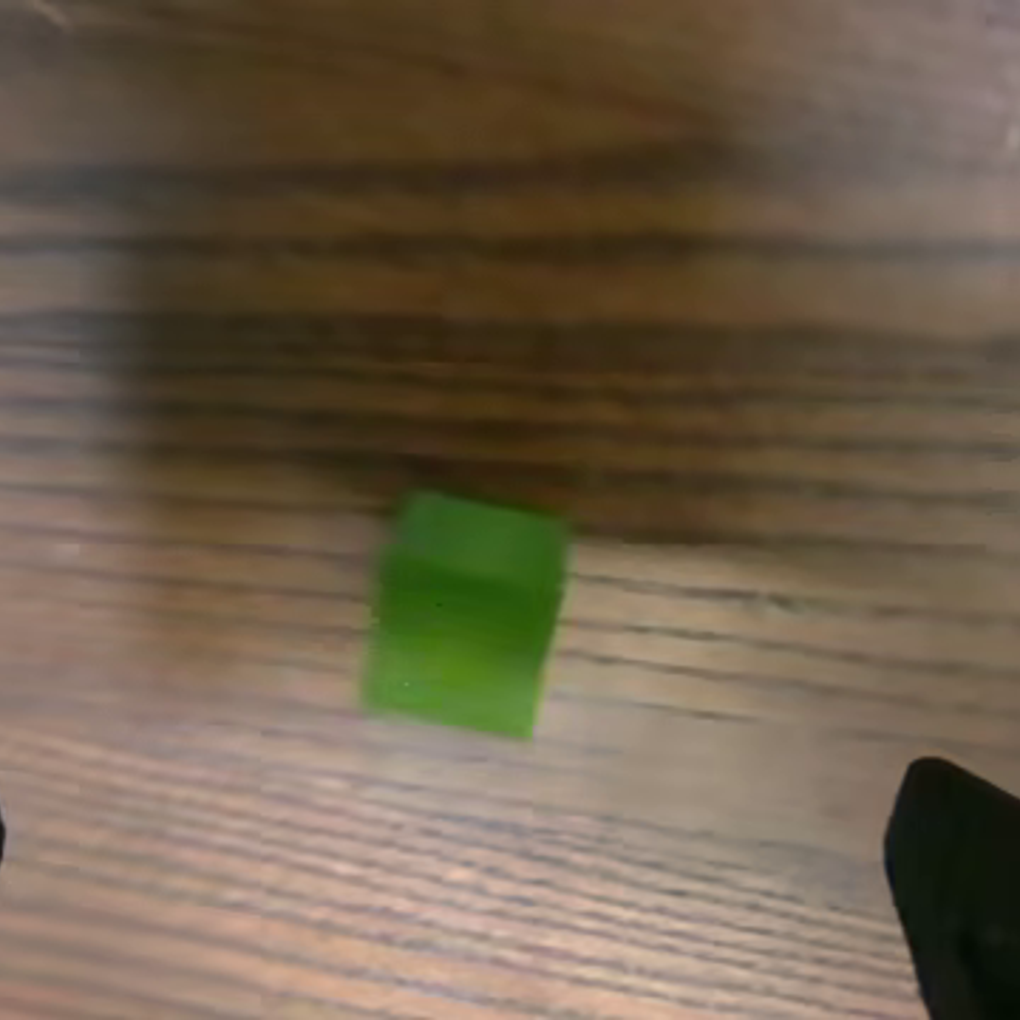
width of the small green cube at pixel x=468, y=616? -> It's about 1.0 inches across.
